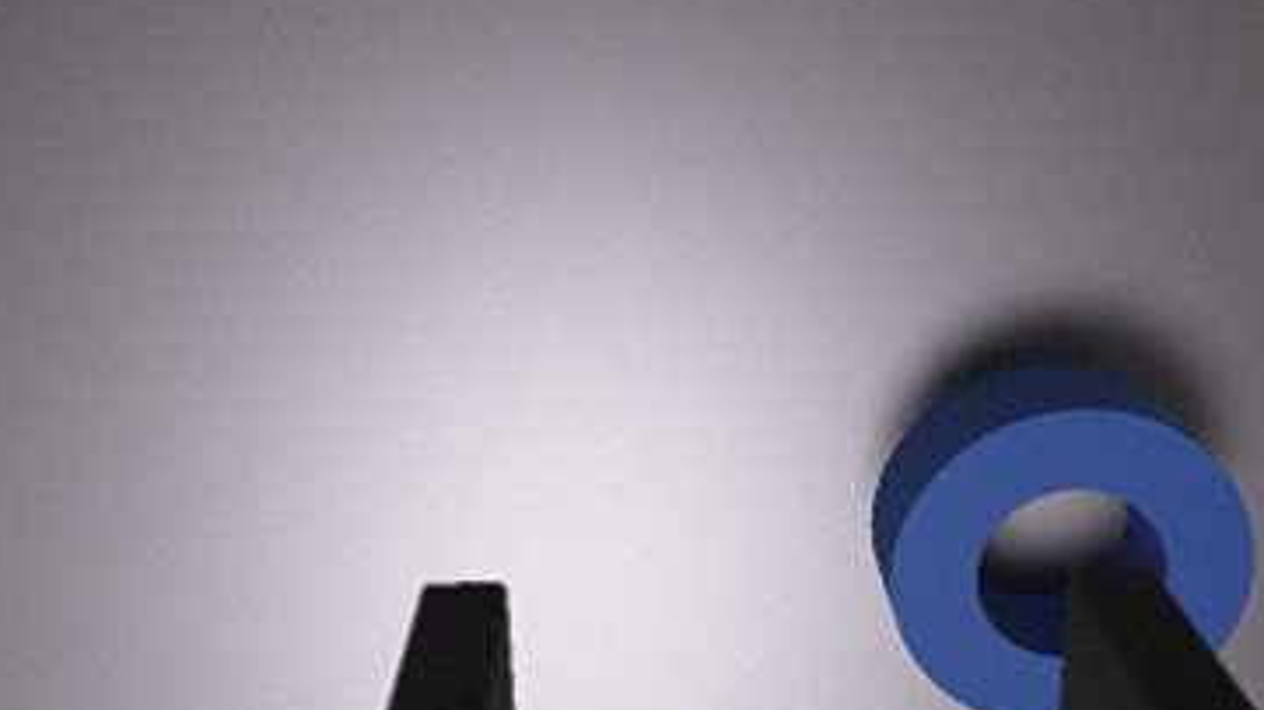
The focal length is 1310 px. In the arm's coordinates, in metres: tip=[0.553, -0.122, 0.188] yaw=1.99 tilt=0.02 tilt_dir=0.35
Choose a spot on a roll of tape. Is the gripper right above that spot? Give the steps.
Roll of tape: pixel (1013, 463)
Where the gripper would land: (702, 217)
Offset right in the image ≈ 0.049 m
Offset up in the image ≈ -0.038 m
Image right, in the arm's axes = (cos(yaw), sin(yaw)) = (cos(1.99), sin(1.99)) = (-0.407, 0.913)
Image up, in the arm's axes = (-sin(yaw), cos(yaw)) = (-0.913, -0.407)
Move = offset right × image right + offset up × image up = 0.049 × (-0.407, 0.913) + (-0.038) × (-0.913, -0.407) = (0.015, 0.060) m
Goal = tip + move = (0.553, -0.122) + (0.015, 0.060) = (0.568, -0.062) m
Length of the move = √(0.015² + 0.060²) = 0.062 m
Lined up (within 0.02 m)? 0.062 ≥ 0.02, so no
